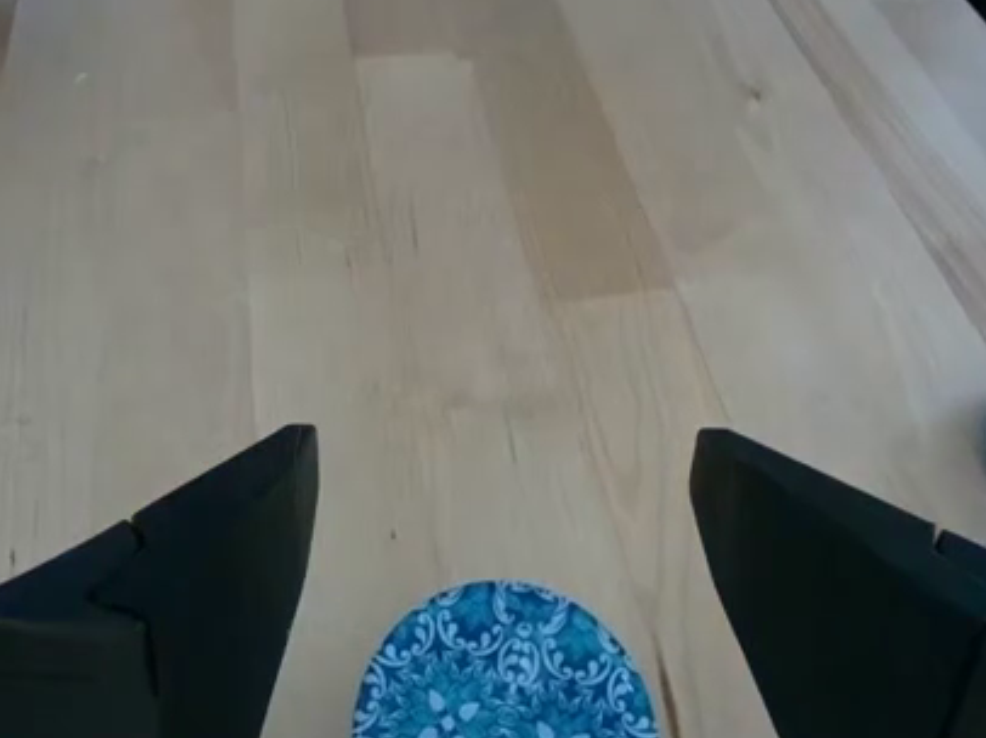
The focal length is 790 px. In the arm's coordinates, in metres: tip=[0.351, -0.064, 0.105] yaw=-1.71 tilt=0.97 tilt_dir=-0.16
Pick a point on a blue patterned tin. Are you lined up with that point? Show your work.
Blue patterned tin: at (496, 668)
Where the gripper would land if lowered straight down: (469, 614)
Offset right in the picture ≈ 0.006 m
Offset up in the picture ≈ -0.011 m
Picture right, in the arm's axes = (cos(yaw), sin(yaw)) = (cos(-1.71), sin(-1.71)) = (-0.139, -0.990)
Picture up, in the arm's axes = (-sin(yaw), cos(yaw)) = (0.990, -0.139)
Move = offset right × picture right + offset up × picture up = 0.006 × (-0.139, -0.990) + (-0.011) × (0.990, -0.139) = (-0.012, -0.004) m
Goal = tip + move = (0.351, -0.064) + (-0.012, -0.004) = (0.339, -0.068) m
Length of the move = √((-0.012)² + (-0.004)²) = 0.013 m
Lined up (within 0.02 m)? 0.013 < 0.02, so yes
